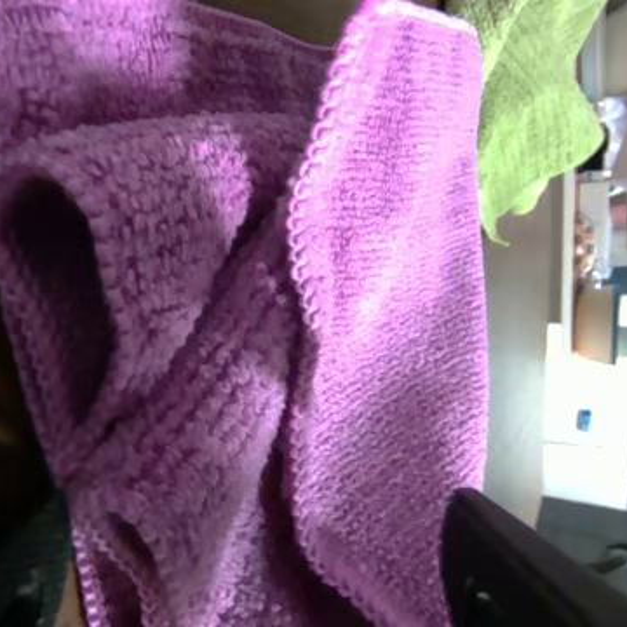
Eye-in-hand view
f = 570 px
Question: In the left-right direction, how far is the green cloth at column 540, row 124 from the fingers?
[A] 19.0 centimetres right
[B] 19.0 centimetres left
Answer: [A] 19.0 centimetres right

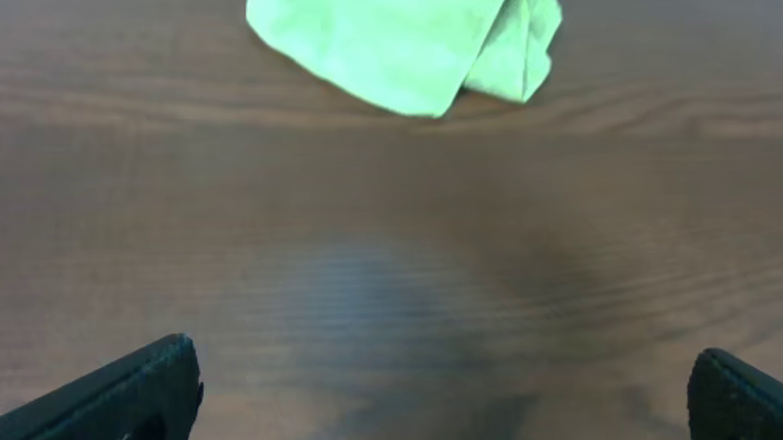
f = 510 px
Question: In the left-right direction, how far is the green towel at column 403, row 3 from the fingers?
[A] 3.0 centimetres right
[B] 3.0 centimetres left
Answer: [B] 3.0 centimetres left

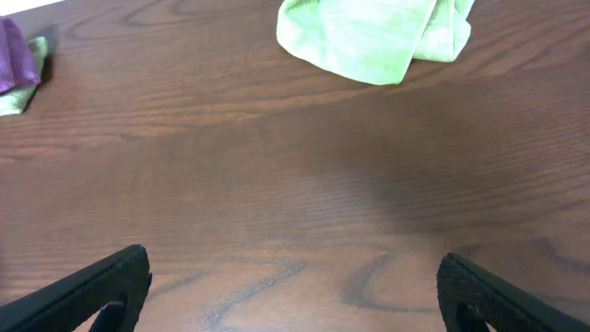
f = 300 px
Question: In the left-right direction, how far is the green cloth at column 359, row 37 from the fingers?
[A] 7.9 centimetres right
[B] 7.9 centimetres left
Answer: [A] 7.9 centimetres right

